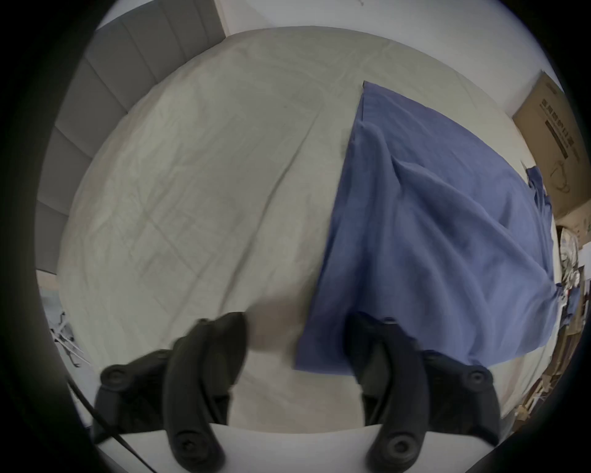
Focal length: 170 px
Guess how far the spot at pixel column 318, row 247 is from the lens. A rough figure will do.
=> About 0.12 m from the camera.
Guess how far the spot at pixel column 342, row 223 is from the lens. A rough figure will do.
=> About 0.13 m from the camera.
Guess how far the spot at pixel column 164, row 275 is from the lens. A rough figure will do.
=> About 0.12 m from the camera.
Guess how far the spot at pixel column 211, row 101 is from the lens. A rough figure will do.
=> About 0.18 m from the camera.
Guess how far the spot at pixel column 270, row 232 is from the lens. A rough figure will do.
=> About 0.13 m from the camera.
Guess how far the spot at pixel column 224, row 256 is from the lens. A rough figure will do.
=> About 0.13 m from the camera.
